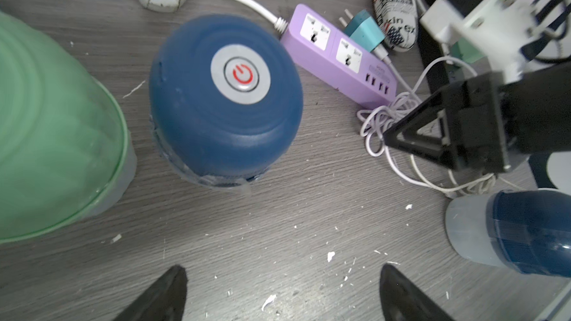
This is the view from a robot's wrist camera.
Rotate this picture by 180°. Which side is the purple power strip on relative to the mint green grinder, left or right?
left
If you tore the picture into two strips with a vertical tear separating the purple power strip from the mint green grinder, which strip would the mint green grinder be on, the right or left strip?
left
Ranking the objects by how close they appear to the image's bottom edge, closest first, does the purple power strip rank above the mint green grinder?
no
